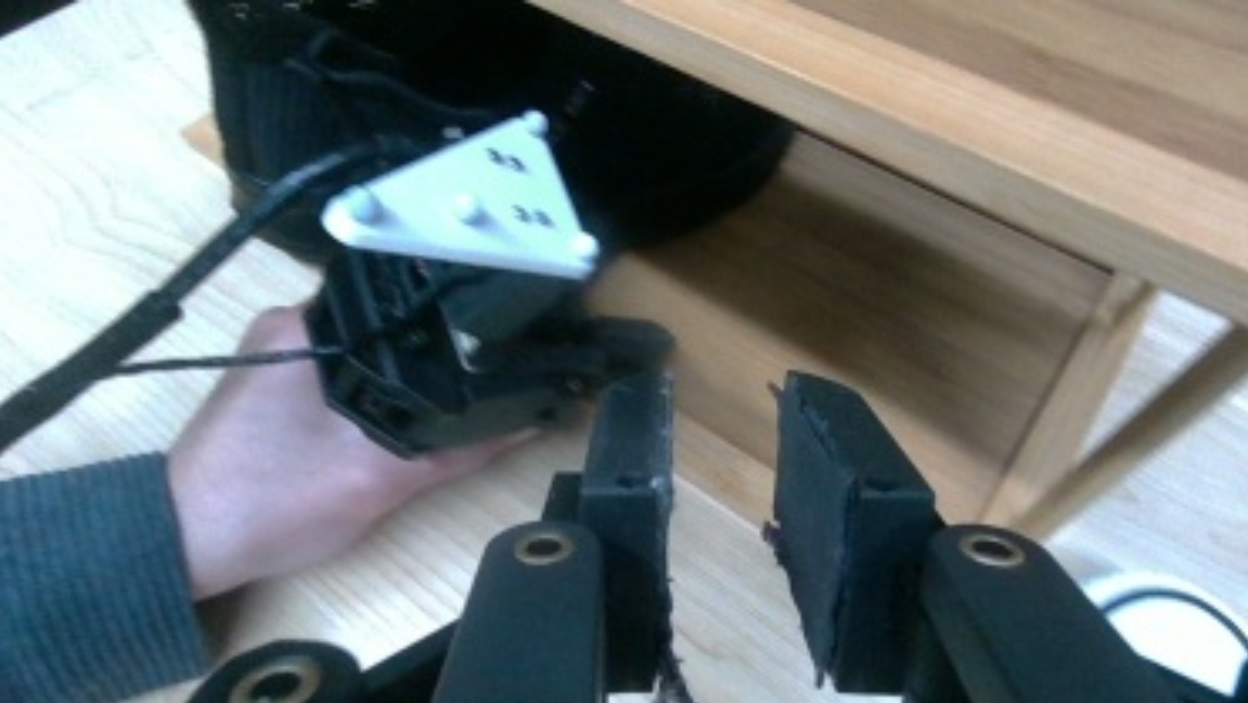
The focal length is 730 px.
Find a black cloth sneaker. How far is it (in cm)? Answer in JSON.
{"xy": [338, 72], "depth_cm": 22.6}
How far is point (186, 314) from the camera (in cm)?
34.3
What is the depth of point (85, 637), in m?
0.21
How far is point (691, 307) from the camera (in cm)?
34.4
